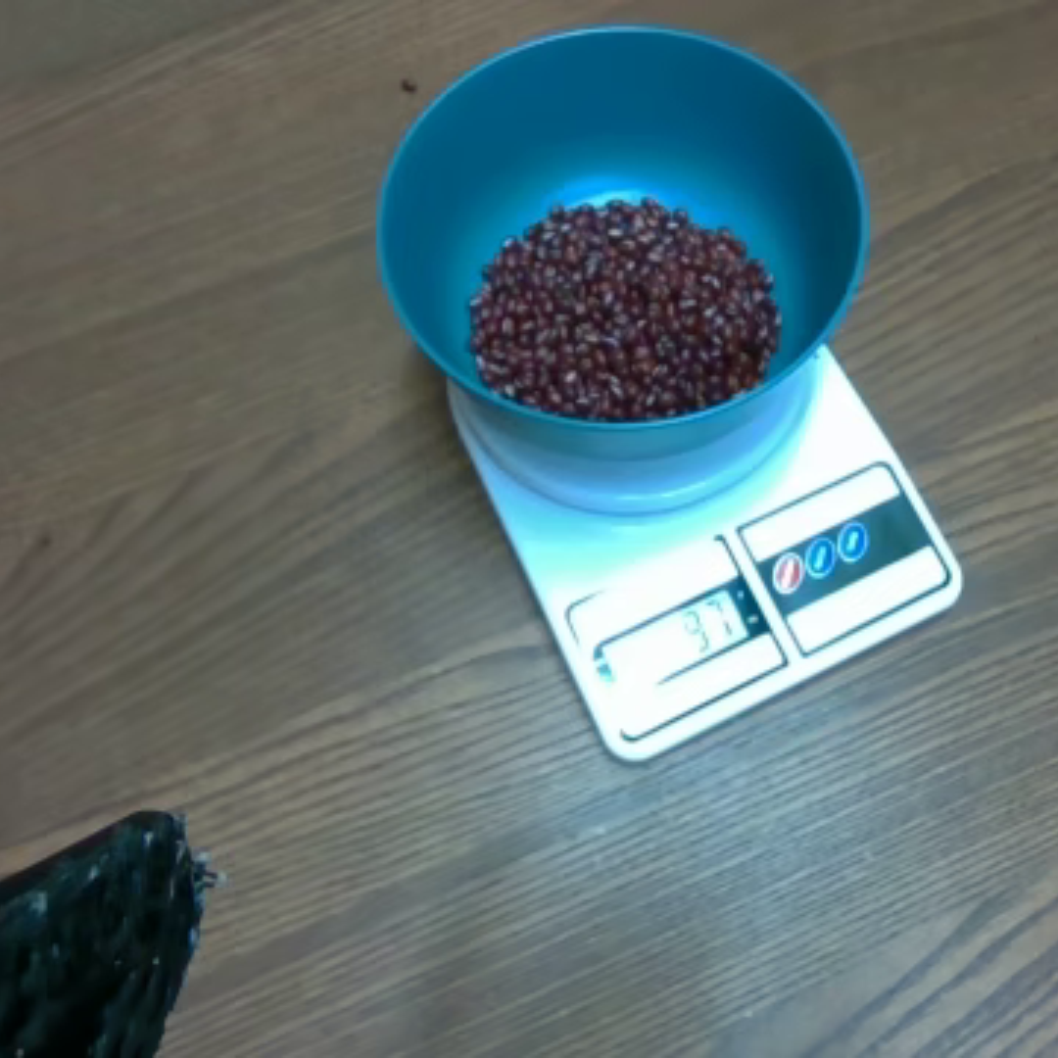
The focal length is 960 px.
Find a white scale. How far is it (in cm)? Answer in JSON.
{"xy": [739, 559], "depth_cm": 36.6}
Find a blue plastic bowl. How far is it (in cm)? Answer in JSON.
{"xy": [621, 113], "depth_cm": 37.7}
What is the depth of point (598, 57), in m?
0.36
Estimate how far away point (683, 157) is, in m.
0.39
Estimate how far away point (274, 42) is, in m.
0.49
